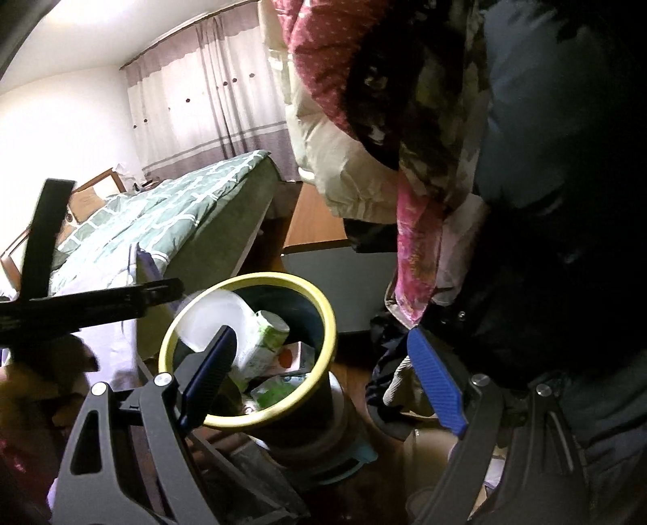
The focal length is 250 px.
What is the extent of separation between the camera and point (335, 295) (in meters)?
0.730

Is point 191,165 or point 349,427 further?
point 191,165

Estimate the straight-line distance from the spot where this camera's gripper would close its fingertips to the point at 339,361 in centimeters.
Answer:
86.1

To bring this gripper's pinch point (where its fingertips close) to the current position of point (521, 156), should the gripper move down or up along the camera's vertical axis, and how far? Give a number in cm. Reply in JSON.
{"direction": "up", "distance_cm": 8.9}

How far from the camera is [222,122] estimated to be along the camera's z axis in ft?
8.109

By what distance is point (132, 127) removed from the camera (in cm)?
232.8

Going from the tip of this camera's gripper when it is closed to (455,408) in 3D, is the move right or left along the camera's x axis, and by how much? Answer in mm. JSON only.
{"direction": "right", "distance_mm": 43}

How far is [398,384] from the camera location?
16.43 inches

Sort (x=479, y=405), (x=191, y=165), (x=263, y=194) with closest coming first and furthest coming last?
(x=479, y=405) < (x=263, y=194) < (x=191, y=165)

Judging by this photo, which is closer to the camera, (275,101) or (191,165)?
(275,101)

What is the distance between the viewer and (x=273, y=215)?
2300 mm

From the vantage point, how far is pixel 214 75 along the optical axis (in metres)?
2.099

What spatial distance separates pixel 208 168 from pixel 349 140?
2.180 m

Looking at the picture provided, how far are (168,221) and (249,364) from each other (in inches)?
37.37

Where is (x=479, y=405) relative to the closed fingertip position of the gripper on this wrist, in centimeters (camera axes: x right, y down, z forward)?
(4.8, 0.7, -7.3)

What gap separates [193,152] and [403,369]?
10.840 feet

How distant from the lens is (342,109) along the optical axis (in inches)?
6.29

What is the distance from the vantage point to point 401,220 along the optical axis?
0.615ft

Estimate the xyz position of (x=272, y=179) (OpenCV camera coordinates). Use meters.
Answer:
(-0.410, -0.717, 1.985)

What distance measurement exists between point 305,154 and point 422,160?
21.1 centimetres

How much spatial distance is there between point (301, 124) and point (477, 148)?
0.590 ft

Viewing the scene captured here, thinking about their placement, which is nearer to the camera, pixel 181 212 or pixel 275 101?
pixel 181 212

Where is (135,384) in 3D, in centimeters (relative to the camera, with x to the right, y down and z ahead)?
(-18.8, 12.2, 17.7)

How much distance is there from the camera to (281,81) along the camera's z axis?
26.5 centimetres

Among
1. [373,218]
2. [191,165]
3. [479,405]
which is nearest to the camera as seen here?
[479,405]

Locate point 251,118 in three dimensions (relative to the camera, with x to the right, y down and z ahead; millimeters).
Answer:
(-806, -1706, 2451)

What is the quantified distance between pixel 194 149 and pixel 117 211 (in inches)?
53.18
